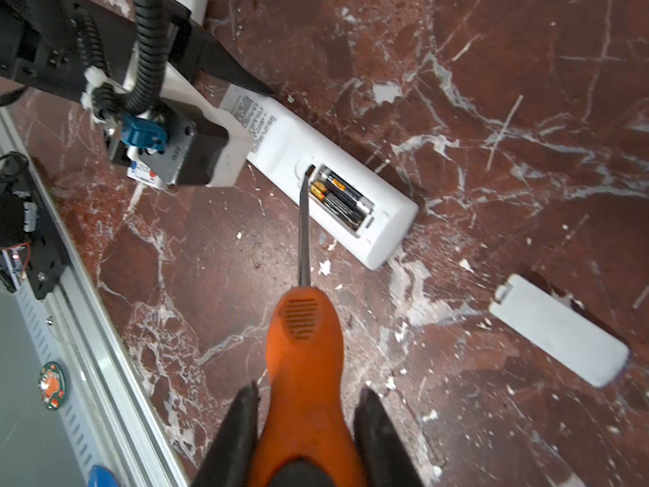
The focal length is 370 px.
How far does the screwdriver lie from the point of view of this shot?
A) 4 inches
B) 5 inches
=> A)
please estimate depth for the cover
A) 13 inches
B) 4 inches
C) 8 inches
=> C)
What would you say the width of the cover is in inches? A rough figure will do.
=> 1 inch
